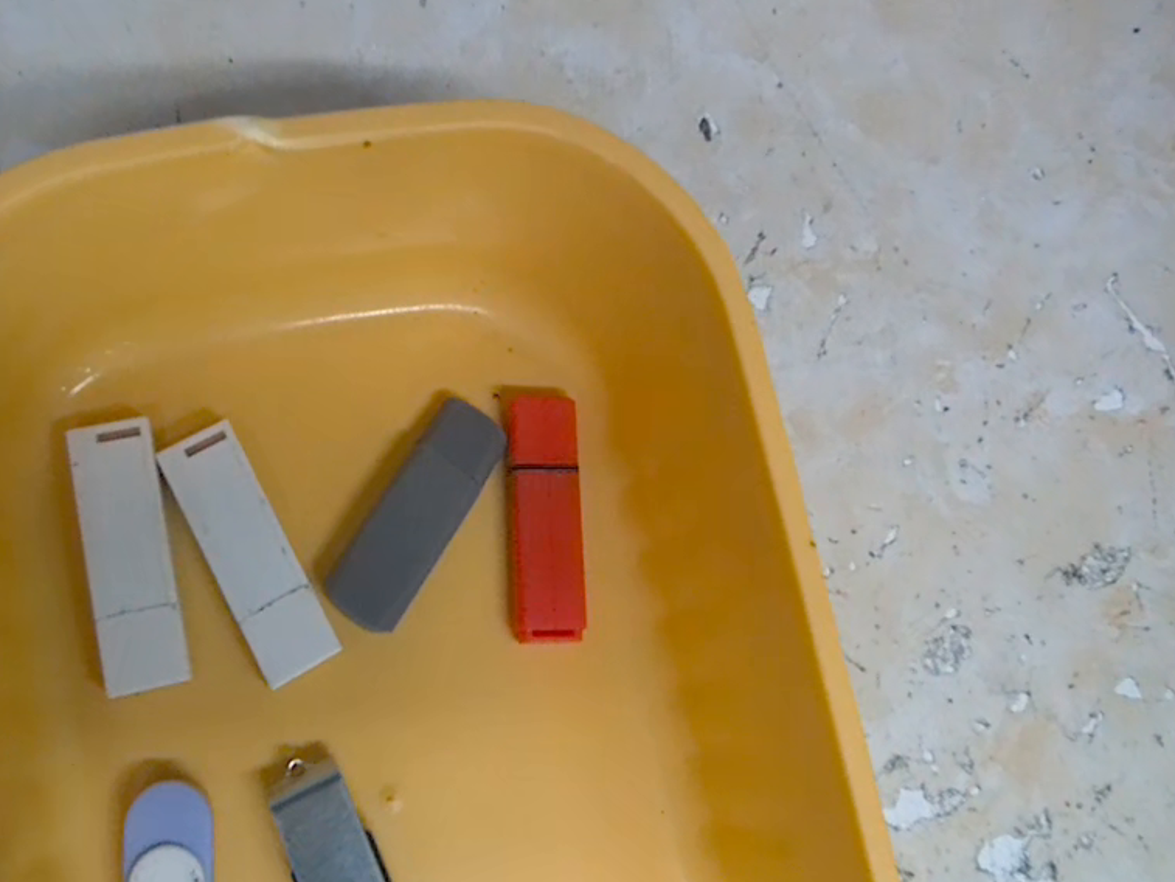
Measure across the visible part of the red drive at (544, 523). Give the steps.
Actual span ~ 5.6 cm
Edge pixels: (539, 392), (550, 641)
Span in the image = sqrt((550 - 539)**2 + (641 - 392)**2) = 249 px
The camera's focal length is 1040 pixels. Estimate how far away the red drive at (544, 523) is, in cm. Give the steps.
Distance = focal length * actual span / span in the image = 1040 * 5.6 / 249 = 23.4 cm
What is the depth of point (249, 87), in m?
0.26
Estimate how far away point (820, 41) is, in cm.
30.0
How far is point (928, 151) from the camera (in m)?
0.30
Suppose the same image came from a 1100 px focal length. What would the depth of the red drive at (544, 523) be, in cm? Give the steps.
Distance = focal length * actual span / span in the image = 1100 * 5.6 / 249 = 24.7 cm
